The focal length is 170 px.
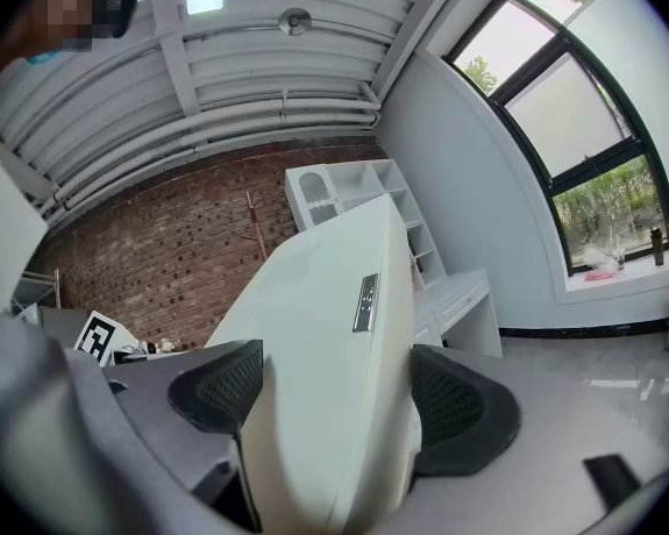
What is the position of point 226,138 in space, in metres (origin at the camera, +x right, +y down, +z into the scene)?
(-0.995, -1.170, 1.235)

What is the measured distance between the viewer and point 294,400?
7.0 cm

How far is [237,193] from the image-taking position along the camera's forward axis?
4.362 feet

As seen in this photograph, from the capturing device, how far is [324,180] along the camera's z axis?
1.199 meters

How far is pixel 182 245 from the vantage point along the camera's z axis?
1.143 metres

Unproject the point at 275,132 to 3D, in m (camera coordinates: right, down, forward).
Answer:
(-0.563, -1.276, 1.359)

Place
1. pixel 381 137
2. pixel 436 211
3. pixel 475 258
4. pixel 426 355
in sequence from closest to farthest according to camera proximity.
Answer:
pixel 426 355, pixel 475 258, pixel 436 211, pixel 381 137

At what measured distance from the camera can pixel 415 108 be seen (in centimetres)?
123.4

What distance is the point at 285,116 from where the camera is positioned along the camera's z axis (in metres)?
1.233

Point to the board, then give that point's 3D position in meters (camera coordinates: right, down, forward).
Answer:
(320, 364), at (-0.007, 0.047, 0.080)

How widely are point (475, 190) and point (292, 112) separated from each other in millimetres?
1729

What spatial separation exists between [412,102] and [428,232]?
1.300m

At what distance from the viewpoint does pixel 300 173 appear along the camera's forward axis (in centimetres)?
115.8

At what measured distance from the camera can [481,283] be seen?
3.280ft

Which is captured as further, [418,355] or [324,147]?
[324,147]

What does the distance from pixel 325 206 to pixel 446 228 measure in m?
1.179

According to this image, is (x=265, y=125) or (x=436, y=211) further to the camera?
(x=436, y=211)

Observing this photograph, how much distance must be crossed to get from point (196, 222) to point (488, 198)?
2.332m
